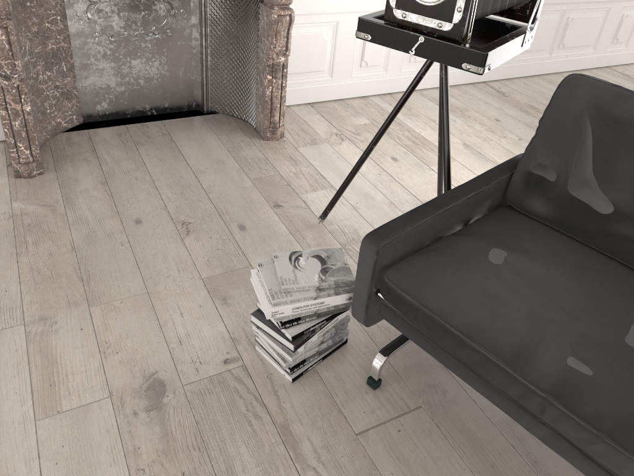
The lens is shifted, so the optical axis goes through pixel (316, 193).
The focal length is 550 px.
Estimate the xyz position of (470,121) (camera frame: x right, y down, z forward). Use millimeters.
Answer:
(1084, -514, 3857)

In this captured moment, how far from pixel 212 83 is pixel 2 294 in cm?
186

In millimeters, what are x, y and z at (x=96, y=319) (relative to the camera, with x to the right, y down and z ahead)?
(-806, 458, 2003)

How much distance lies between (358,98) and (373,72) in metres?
0.22

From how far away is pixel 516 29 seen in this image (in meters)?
2.13

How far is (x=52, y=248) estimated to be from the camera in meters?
2.31

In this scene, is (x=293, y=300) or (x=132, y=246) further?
(x=132, y=246)

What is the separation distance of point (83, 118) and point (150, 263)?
1.44m

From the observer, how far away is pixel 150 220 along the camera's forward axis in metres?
2.54

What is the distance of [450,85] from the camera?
442 centimetres

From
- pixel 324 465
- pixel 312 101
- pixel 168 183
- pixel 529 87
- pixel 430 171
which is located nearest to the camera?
pixel 324 465

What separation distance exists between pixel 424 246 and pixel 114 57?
2.31 meters

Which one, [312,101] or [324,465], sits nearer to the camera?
[324,465]

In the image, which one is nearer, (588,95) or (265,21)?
(588,95)

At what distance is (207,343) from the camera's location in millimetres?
1955

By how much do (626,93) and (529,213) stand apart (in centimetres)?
49

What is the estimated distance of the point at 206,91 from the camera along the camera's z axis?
3499mm

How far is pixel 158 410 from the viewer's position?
1712 mm

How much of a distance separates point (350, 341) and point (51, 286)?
3.86ft

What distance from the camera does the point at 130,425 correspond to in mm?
1662

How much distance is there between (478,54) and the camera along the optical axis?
1.80m

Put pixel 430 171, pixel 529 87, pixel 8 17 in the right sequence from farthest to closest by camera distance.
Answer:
1. pixel 529 87
2. pixel 430 171
3. pixel 8 17

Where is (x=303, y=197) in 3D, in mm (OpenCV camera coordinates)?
(-69, 17, 2825)
